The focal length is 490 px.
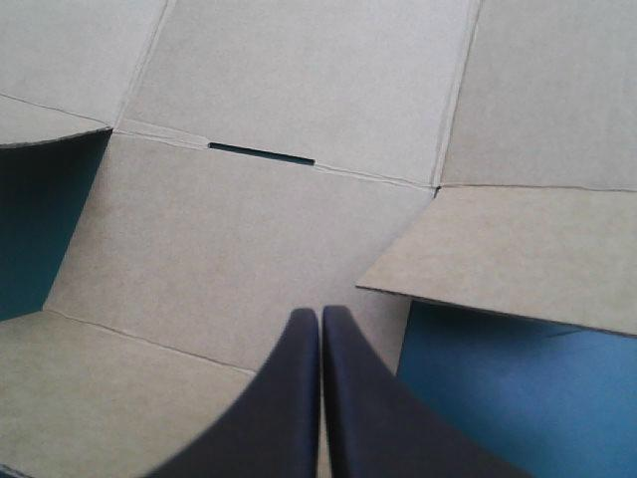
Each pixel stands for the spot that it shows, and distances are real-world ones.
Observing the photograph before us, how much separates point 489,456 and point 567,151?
7.08 inches

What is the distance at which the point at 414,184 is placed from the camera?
219 millimetres

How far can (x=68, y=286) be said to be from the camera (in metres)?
0.240

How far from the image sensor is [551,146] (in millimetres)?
211

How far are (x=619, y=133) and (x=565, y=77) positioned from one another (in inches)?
1.33

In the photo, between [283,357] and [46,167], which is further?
[46,167]

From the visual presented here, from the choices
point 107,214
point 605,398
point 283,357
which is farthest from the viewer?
point 107,214

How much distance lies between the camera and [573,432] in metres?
0.179

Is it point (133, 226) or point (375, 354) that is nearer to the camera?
point (375, 354)

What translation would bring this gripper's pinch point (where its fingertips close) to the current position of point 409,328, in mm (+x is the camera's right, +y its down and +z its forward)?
(37, 15, 82)

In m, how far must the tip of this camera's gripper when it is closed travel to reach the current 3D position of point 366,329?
0.089

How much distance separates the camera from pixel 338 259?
0.216 m

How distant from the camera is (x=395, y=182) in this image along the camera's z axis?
0.221 metres

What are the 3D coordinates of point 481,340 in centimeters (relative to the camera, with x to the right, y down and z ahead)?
(6.6, 4.9, 19.5)

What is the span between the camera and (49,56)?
0.946 feet

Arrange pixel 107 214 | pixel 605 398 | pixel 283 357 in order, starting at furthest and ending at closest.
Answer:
pixel 107 214 > pixel 605 398 > pixel 283 357

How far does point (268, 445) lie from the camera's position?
65 mm

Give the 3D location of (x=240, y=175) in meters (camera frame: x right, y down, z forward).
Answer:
(-0.036, -0.019, 0.238)

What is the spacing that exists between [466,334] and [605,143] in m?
0.098

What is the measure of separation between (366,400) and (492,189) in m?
0.155

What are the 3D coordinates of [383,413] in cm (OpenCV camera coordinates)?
(1.0, 2.9, 7.3)

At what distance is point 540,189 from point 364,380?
0.502 feet

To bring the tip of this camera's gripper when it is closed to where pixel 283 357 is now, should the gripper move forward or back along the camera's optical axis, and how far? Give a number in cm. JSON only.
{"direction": "back", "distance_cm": 2.9}

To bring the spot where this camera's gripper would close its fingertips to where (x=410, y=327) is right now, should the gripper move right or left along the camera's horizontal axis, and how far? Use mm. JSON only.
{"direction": "right", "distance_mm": 38}

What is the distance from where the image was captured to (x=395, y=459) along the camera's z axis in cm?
6.1

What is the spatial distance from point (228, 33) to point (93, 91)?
82 mm
